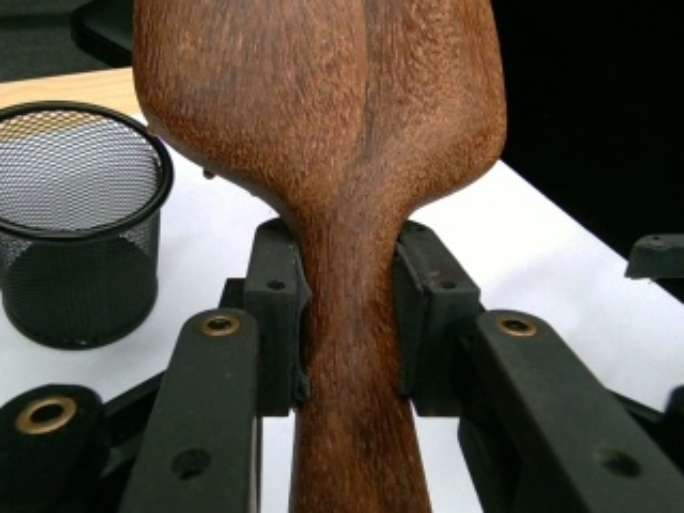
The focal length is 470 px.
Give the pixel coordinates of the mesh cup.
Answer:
(58, 219)

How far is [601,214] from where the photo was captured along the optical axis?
800mm

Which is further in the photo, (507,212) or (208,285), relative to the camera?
(507,212)

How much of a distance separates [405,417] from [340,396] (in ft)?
0.04

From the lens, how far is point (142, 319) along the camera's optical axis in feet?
0.86

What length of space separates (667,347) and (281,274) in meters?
0.45

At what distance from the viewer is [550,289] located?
41.3cm

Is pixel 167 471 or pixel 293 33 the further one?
pixel 293 33

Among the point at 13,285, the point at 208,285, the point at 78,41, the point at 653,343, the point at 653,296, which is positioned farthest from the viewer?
the point at 78,41

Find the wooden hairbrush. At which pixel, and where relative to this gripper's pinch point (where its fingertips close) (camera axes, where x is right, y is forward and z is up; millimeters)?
(328, 161), offset (-5, -31, 19)

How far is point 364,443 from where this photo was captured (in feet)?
0.24

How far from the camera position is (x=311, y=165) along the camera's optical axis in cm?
8.0

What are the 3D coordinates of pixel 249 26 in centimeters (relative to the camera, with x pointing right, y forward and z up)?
(-1.7, 8.2, 4.1)

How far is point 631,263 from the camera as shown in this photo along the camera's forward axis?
0.26 metres

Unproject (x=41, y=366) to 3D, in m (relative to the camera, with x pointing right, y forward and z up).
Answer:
(-0.157, 0.231, -0.058)

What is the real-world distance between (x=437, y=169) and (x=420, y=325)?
30 mm

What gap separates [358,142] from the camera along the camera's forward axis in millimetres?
82

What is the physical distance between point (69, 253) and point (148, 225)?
3.6cm

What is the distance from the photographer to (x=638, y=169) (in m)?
0.74
